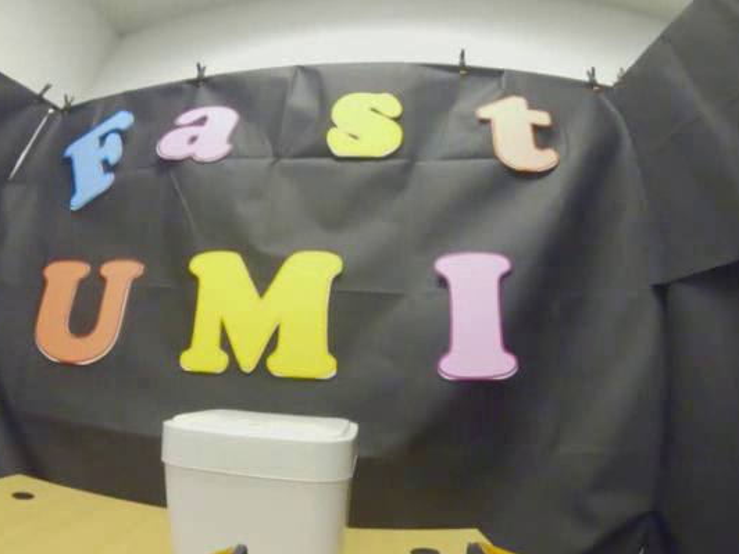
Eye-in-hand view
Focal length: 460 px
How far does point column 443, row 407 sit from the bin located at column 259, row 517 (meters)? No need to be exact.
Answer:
Estimated: 0.57 m.
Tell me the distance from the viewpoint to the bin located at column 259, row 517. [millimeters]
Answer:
The camera is 360 mm from the bin located at column 259, row 517.
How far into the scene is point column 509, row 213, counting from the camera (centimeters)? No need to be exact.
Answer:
Close to 100 cm.
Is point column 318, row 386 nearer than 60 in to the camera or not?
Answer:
Yes.
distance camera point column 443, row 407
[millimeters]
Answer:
860 mm from the camera.
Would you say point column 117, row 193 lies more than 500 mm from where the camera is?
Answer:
Yes.
